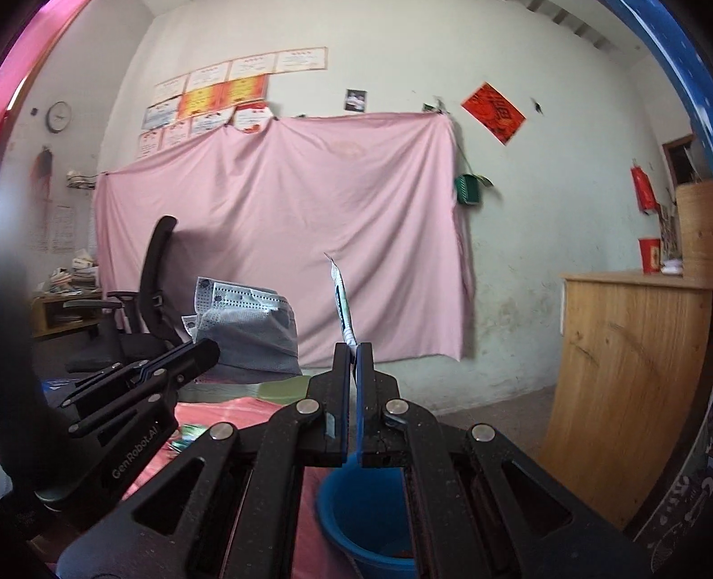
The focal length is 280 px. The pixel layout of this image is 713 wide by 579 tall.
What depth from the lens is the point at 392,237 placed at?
113.5 centimetres

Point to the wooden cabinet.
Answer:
[626, 379]

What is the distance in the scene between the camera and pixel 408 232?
3.703 feet

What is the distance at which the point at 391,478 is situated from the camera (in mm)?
387

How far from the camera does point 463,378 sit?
1.238 metres

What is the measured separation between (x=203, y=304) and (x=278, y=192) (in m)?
1.073

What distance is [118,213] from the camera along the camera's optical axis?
3.388 feet

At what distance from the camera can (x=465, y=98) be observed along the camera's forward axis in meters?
1.167

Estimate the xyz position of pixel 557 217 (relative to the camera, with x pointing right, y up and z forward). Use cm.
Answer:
(114.3, 40.1, 122.1)

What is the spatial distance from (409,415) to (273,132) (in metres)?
1.346

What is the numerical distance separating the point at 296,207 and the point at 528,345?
4.438ft

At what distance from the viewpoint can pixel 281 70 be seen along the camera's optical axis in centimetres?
111.0

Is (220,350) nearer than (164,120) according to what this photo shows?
Yes

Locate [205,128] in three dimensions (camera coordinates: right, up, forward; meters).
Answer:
(-0.785, 0.837, 1.101)

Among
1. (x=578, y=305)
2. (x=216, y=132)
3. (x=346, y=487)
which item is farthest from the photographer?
(x=216, y=132)

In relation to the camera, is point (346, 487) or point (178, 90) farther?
point (178, 90)

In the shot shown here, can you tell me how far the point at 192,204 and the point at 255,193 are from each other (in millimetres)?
328

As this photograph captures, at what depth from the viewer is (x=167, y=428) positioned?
0.088 m
